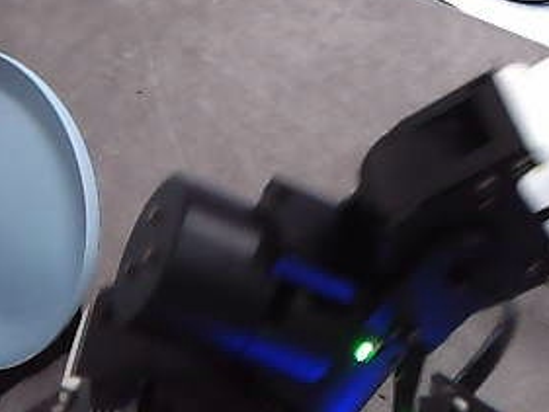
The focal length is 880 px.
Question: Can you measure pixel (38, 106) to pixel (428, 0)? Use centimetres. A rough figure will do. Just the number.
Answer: 63

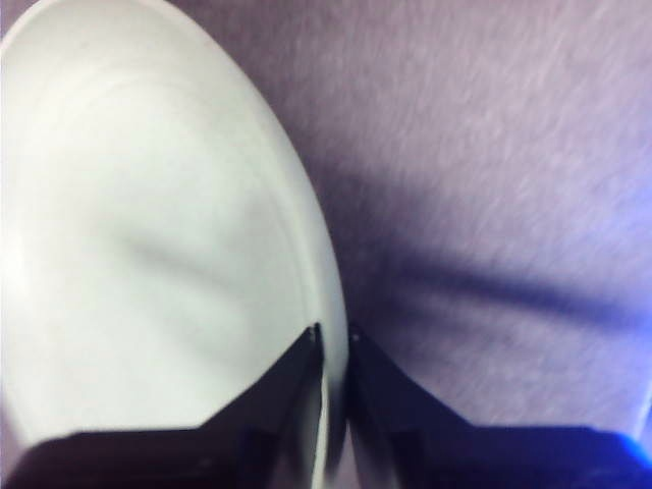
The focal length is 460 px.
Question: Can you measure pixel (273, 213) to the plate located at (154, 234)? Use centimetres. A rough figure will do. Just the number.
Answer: 6

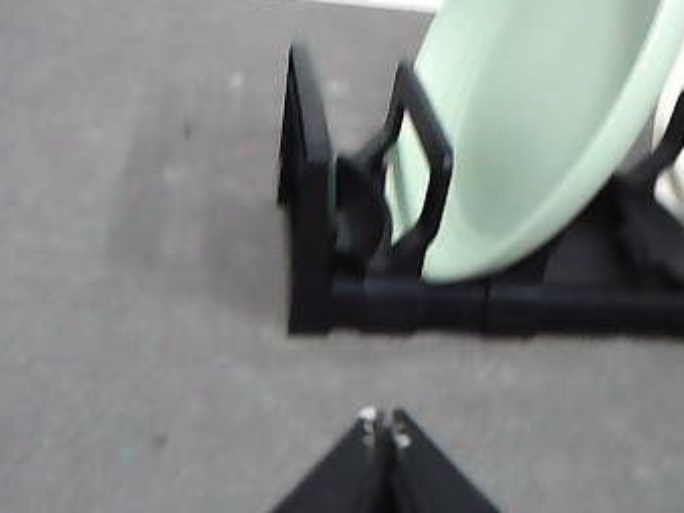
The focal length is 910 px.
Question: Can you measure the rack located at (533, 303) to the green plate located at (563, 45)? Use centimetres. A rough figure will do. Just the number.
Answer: 11

